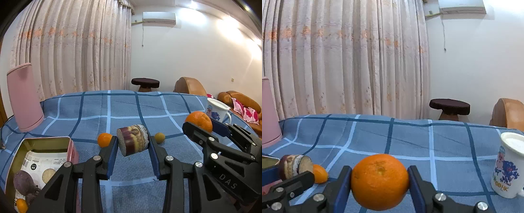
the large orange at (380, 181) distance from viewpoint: 3 in.
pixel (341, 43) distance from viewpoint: 47 in.
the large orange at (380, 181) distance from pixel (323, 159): 10 in.
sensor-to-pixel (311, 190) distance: 8 in.
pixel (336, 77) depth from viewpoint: 49 in.
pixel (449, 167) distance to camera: 11 in.
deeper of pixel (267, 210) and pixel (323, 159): Pixel (323, 159).
